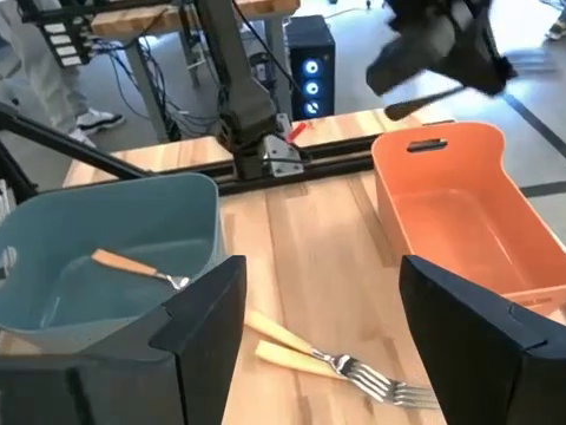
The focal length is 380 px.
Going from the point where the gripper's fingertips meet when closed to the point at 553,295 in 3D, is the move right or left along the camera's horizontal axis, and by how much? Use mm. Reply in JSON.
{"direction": "right", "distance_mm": 240}

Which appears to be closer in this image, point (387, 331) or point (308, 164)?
point (387, 331)

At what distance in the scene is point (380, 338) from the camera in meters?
0.449

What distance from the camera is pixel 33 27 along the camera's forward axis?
5.343ft

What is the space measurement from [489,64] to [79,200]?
50.3 cm

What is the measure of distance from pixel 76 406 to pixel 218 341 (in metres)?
0.044

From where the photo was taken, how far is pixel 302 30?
206.6 cm

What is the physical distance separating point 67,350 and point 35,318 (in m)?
0.079

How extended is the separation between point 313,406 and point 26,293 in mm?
386

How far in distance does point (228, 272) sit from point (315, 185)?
56.9 cm

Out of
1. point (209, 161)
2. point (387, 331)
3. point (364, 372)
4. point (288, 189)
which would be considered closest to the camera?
point (364, 372)

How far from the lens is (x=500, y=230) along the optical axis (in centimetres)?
51.8

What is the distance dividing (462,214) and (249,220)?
32.4cm

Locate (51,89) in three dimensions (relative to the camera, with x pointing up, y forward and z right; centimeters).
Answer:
(66.1, 208.3, -124.1)

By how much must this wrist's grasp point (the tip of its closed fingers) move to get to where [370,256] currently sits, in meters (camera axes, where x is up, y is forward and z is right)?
(-0.044, 0.424, 0.109)

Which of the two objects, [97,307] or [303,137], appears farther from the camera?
[303,137]

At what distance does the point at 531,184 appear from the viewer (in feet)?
5.748

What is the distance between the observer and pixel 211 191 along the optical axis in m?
0.509

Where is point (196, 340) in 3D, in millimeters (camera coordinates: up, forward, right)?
(-21, 64, -14)

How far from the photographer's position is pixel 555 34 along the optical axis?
9.172 ft

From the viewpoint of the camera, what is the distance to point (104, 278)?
554mm

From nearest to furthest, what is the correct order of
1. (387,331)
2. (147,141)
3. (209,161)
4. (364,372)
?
1. (364,372)
2. (387,331)
3. (209,161)
4. (147,141)

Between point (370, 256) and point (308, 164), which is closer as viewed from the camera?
point (370, 256)

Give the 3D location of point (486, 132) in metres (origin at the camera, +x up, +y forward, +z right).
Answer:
(0.111, 0.523, 0.284)

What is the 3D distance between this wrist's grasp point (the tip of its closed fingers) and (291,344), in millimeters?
368

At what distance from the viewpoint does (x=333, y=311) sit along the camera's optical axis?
0.481 metres

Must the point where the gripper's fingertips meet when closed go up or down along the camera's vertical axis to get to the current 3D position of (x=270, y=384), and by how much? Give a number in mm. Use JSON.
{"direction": "down", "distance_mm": 172}
